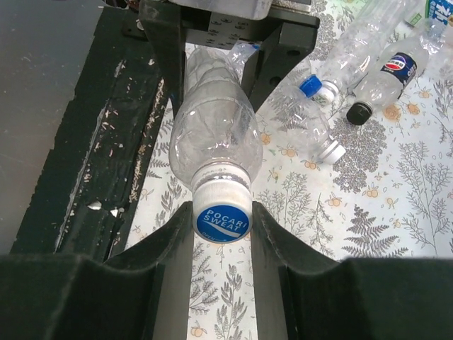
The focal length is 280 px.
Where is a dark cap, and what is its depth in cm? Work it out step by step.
Pixel: (359, 113)
Edge pixels: (351, 108), (367, 119)
Size in the image = sqrt((367 - 351)**2 + (119 - 108)**2) = 19 px
Physical size ~ 2.8 cm
Distance from the camera = focal length * physical size / size in the image = 280 * 2.8 / 19 = 41.3 cm
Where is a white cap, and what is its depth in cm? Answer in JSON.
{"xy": [222, 200], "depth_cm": 12.3}
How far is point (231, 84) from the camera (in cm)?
18.0
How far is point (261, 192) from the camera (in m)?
0.39
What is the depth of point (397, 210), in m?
0.39
